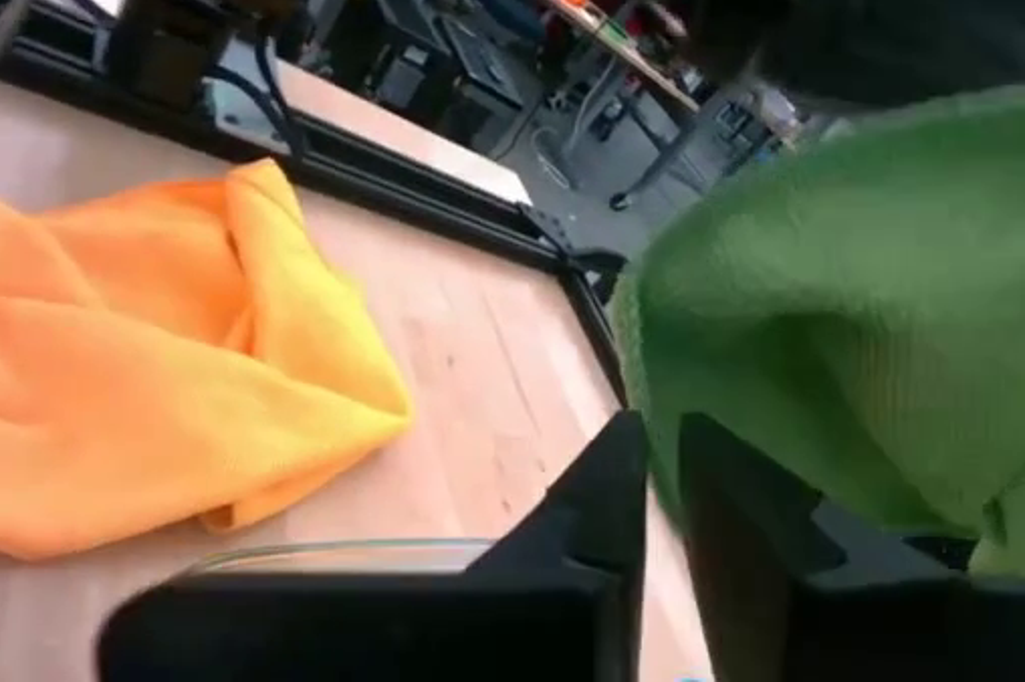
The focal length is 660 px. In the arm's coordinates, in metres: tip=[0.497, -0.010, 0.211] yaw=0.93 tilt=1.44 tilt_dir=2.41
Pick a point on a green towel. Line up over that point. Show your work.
Green towel: pixel (937, 305)
Going straight down, the gripper lands: below the image
Offset right in the image ≈ 0.026 m
Offset up in the image ≈ 0.010 m
Image right, in the arm's axes = (cos(yaw), sin(yaw)) = (cos(0.93), sin(0.93)) = (0.598, 0.802)
Image up, in the arm's axes = (-sin(yaw), cos(yaw)) = (-0.802, 0.598)
Move = offset right · image right + offset up · image up = 0.026 · (0.598, 0.802) + 0.010 · (-0.802, 0.598) = (0.008, 0.027) m
Target = tip + move = (0.497, -0.010) + (0.008, 0.027) = (0.505, 0.017) m
Distance to move = √(0.008² + 0.027²) = 0.028 m
Lined up before the move (within 0.02 m)? 0.028 ≥ 0.02, so no
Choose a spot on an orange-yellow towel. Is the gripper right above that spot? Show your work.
Orange-yellow towel: pixel (174, 378)
Going straight down, the gripper lands: below the image
Offset right in the image ≈ -0.101 m
Offset up in the image ≈ 0.138 m
Image right, in the arm's axes = (cos(yaw), sin(yaw)) = (cos(0.93), sin(0.93)) = (0.598, 0.802)
Image up, in the arm's axes = (-sin(yaw), cos(yaw)) = (-0.802, 0.598)
Move = offset right · image right + offset up · image up = -0.101 · (0.598, 0.802) + 0.138 · (-0.802, 0.598) = (-0.171, 0.002) m
Target = tip + move = (0.497, -0.010) + (-0.171, 0.002) = (0.326, -0.008) m
Distance to move = √((-0.171)² + 0.002²) = 0.171 m
Lined up (within 0.02 m)? 0.171 ≥ 0.02, so no
